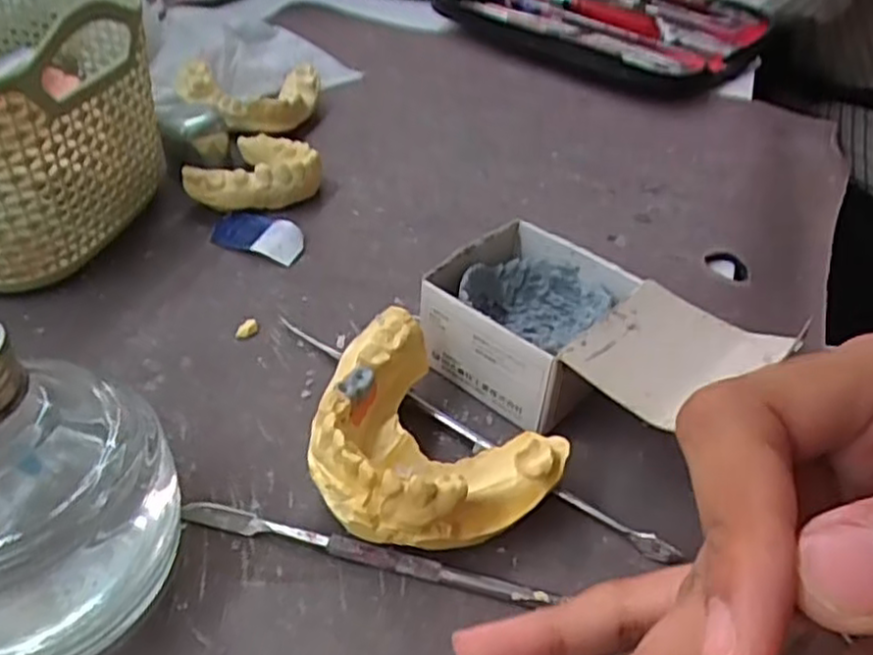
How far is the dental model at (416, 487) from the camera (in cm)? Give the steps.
Edge pixels: (340, 358), (529, 512)
Actual size ≈ 6.9 cm
Size in pixels = √((529 − 340)² + (512 − 358)²) = 244 px
Focal length ≈ 730 px
Distance = focal length × actual size / size in pixels = 730 × 6.9 / 244 = 20.6 cm
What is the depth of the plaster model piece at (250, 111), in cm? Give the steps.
Edge pixels: (175, 90), (319, 96)
Actual size ≈ 7.7 cm
Size in pixels = √((319 − 175)² + (96 − 90)²) = 144 px
Distance = focal length × actual size / size in pixels = 730 × 7.7 / 144 = 39.0 cm
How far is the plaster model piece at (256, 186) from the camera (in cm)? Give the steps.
Edge pixels: (181, 175), (322, 169)
Actual size ≈ 6.3 cm
Size in pixels = √((322 − 181)² + (175 − 169)²) = 141 px
Distance = focal length × actual size / size in pixels = 730 × 6.3 / 141 = 32.6 cm
